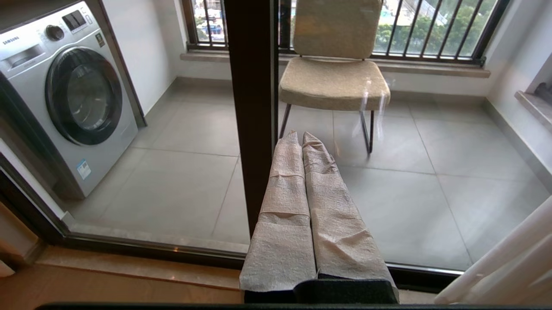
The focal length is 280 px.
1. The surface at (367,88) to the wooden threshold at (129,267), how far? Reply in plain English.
About 1.5 m, straight-line.
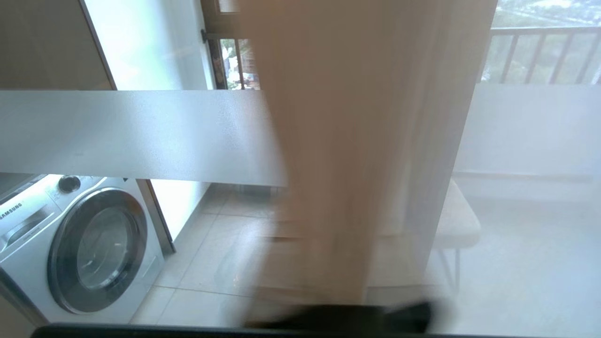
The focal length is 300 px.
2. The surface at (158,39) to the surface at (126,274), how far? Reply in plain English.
About 1.1 m, straight-line.
